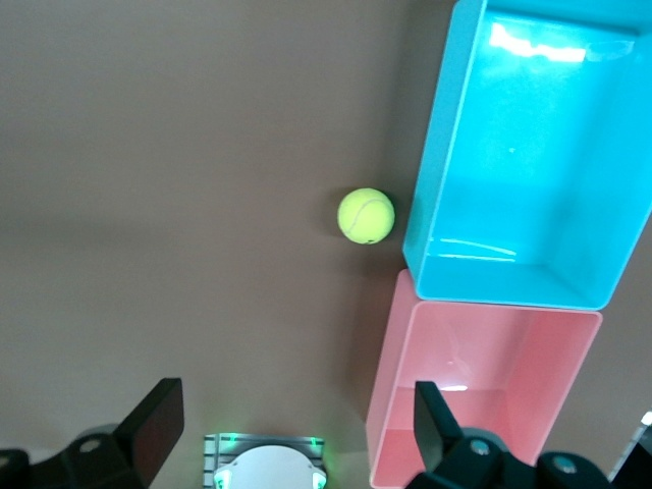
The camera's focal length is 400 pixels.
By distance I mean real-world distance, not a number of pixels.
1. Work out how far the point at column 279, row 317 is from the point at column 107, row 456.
Close to 451 mm.
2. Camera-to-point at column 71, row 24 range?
395 mm from the camera.
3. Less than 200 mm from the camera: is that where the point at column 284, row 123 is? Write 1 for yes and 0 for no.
0
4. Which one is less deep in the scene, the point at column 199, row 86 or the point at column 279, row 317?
The point at column 199, row 86, it seems.
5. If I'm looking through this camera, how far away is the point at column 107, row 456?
About 102 mm.
